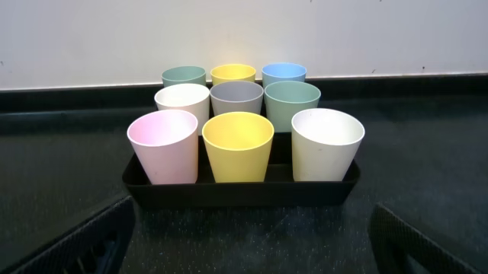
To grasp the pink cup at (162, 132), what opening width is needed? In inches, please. 2.7
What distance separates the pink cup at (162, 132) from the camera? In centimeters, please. 29.7
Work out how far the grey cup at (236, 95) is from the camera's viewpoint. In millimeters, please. 370
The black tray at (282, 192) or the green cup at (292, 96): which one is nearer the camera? black tray
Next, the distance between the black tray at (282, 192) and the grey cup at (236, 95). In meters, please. 0.167
